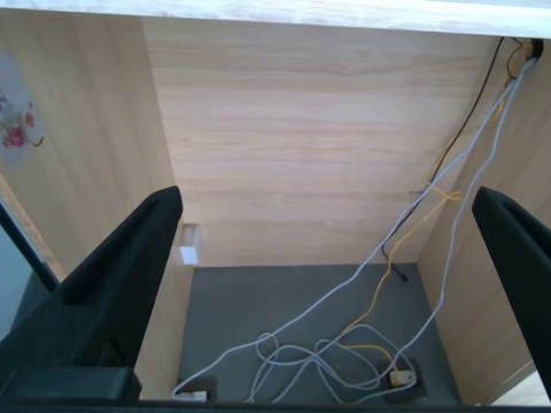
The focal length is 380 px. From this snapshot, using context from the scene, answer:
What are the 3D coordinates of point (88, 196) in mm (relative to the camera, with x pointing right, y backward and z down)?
(-215, -466, -11)

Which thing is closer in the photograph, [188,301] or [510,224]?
[510,224]

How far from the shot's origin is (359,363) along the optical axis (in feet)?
3.277

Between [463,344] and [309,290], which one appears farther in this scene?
[309,290]

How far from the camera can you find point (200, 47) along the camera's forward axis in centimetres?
71.2

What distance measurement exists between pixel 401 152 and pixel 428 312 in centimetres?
49.4

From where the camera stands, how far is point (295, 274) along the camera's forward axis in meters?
1.157

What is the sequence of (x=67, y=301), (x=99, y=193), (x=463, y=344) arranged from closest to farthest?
(x=67, y=301)
(x=99, y=193)
(x=463, y=344)

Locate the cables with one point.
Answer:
[318,355]

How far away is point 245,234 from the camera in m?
1.072

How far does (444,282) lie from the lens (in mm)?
1027

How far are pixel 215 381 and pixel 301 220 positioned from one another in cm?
45.9

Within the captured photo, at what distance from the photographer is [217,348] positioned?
1.013 meters

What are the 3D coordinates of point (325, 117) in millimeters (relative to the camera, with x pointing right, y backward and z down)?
(108, -825, -188)

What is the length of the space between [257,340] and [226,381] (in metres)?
0.125

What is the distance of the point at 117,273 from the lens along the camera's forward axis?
9.4 cm

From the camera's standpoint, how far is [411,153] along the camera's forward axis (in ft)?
2.966

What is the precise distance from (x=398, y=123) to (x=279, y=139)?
266 mm
